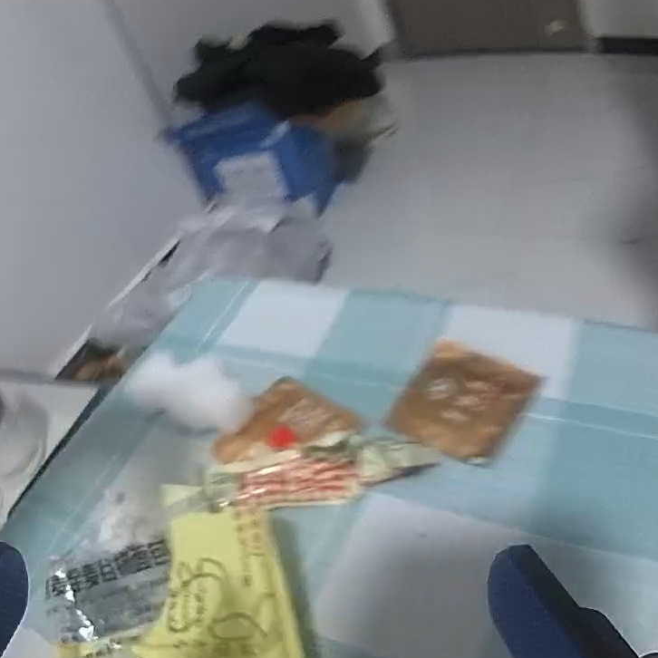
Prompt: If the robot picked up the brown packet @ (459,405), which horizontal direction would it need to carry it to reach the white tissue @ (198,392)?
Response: Left

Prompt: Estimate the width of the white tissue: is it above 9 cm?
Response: No

